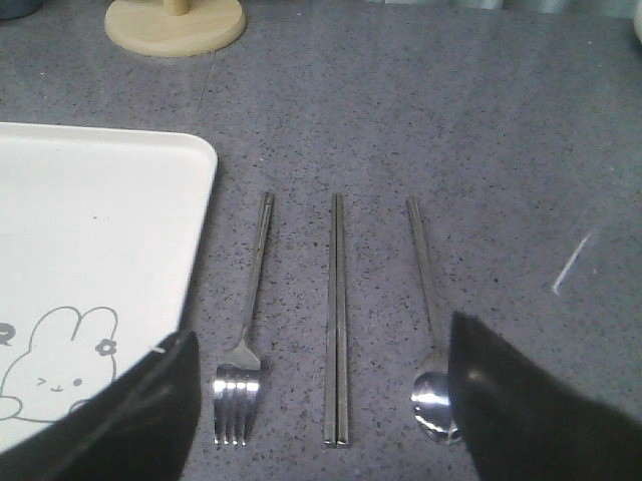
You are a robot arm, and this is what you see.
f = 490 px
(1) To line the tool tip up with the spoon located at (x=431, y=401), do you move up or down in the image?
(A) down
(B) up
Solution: A
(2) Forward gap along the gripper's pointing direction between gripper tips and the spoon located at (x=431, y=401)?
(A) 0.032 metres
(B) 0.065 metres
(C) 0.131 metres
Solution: C
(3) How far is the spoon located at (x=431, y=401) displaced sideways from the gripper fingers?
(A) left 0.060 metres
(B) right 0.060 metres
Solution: B
